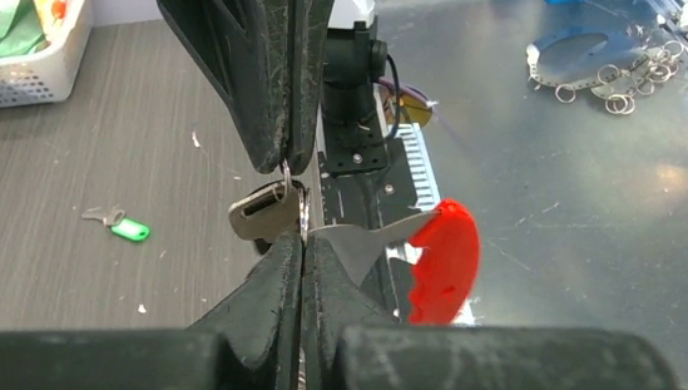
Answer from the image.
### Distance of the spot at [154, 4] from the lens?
~831 millimetres

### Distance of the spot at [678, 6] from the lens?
~800 millimetres

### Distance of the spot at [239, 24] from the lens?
~154 millimetres

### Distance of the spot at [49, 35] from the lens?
~669 millimetres

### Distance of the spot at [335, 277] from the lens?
~108 millimetres

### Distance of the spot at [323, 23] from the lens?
~150 millimetres

